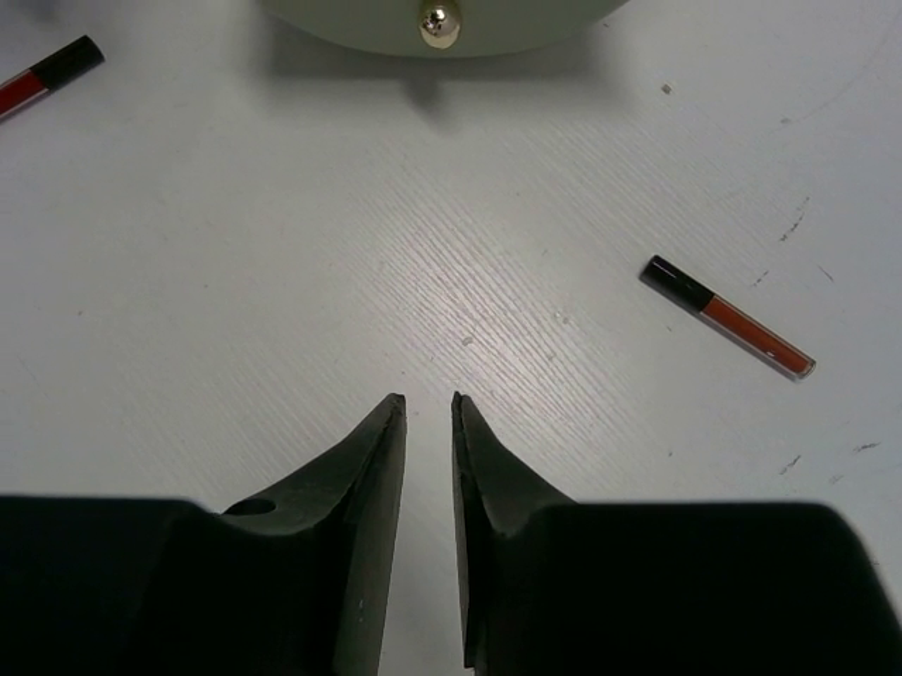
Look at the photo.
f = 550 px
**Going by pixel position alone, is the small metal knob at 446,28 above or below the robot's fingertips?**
above

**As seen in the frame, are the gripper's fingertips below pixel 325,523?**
no

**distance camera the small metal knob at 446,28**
~10.7 in

